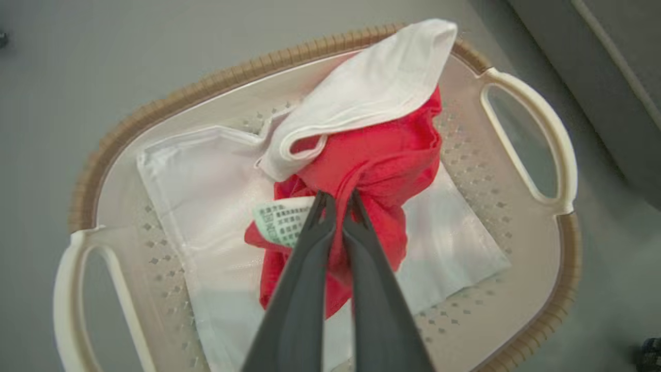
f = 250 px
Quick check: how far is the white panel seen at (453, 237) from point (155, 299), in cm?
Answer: roughly 24.3 cm
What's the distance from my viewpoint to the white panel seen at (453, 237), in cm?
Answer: Close to 23.8 cm.
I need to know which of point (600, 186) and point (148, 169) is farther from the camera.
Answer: Point (600, 186) is more distant.
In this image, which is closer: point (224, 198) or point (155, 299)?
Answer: Point (155, 299), I think.
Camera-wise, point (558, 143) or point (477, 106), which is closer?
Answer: Point (558, 143), I think.
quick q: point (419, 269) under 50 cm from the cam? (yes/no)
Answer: yes
